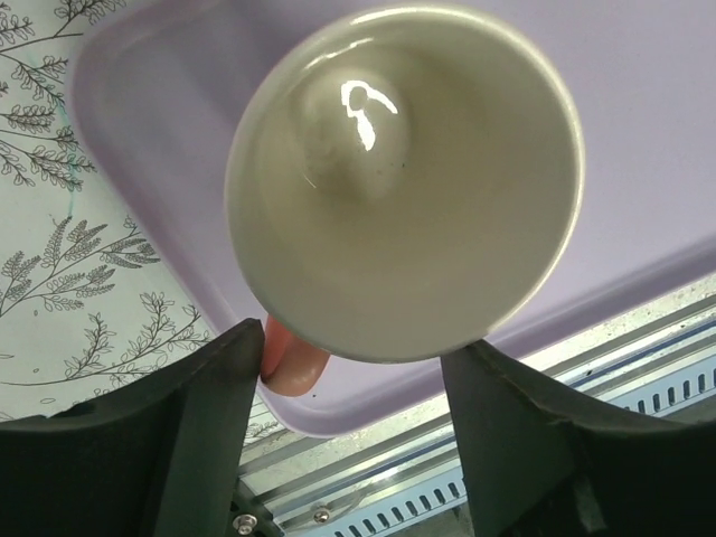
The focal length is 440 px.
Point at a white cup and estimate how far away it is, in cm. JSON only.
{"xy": [406, 167], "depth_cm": 17.1}
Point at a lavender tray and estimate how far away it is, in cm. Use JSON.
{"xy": [165, 77], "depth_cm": 16.6}
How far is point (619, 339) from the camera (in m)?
0.27
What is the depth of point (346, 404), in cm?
25.2
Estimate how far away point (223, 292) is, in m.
0.21
